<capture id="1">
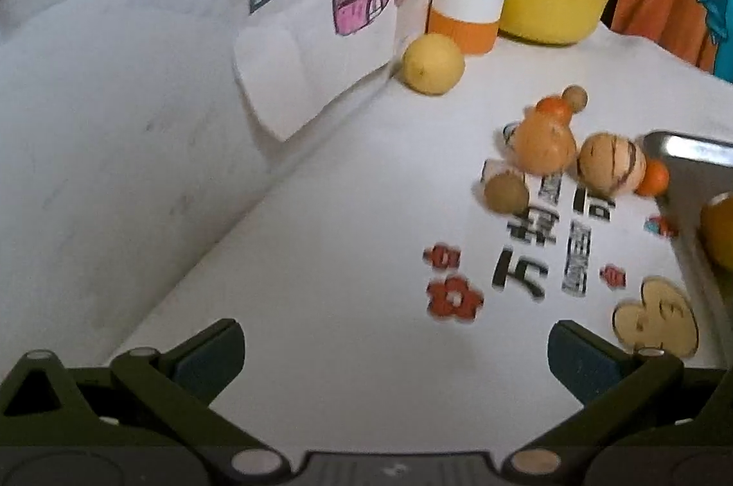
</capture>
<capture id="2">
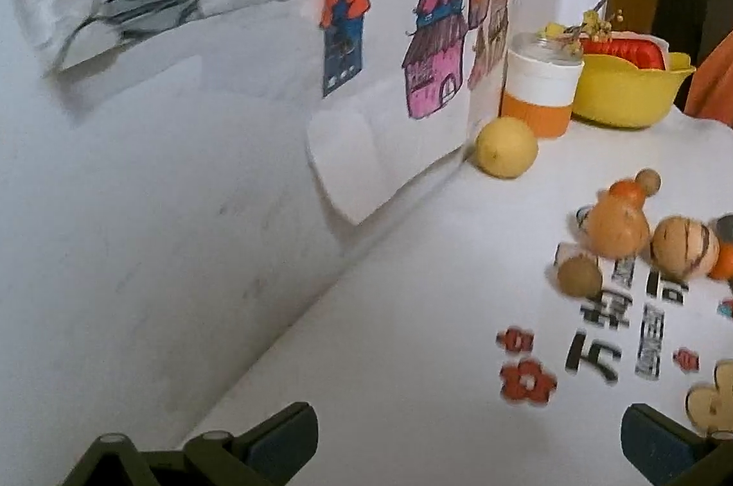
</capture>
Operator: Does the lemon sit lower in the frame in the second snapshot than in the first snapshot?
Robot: Yes.
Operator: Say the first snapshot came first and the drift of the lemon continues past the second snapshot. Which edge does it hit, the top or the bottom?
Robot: The bottom.
